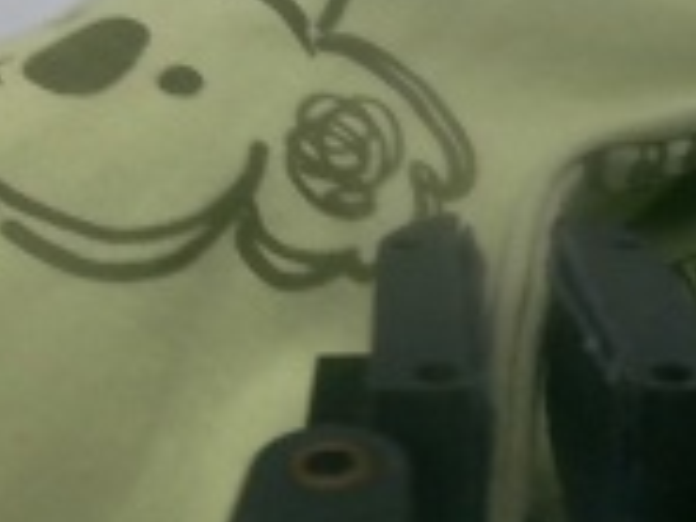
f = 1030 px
> Looking at this photo, is the surface at <185, 166> or the surface at <383, 425> farther from where the picture was taken?
A) the surface at <383, 425> B) the surface at <185, 166>
B)
> how far away is the surface at <618, 242> from the camera in this shot
A) 17.6 cm B) 9.5 cm C) 5.1 cm D) 2.8 cm
B)
> Of the two, the surface at <420, 143> and the surface at <63, 519>, which one is farther back?
A) the surface at <420, 143> B) the surface at <63, 519>
A)
> Judge whether the surface at <435, 435> lies more than 15 cm away from the camera.
A) Yes B) No
B)
> the depth at the surface at <397, 228>?
A) 92.2 cm B) 21.6 cm C) 44.6 cm D) 10.4 cm
D)
